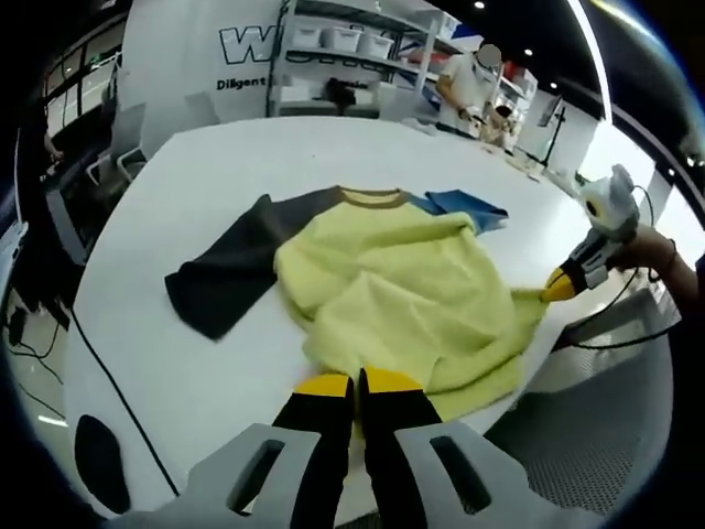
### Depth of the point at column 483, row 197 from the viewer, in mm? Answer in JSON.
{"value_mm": 530}

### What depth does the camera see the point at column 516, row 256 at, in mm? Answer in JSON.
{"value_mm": 362}

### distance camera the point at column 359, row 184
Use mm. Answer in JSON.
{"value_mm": 435}

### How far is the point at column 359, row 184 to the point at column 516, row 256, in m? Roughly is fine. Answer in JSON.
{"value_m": 0.33}

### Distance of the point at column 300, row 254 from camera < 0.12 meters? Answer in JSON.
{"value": false}

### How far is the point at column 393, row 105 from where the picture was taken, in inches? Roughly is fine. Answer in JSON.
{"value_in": 79}

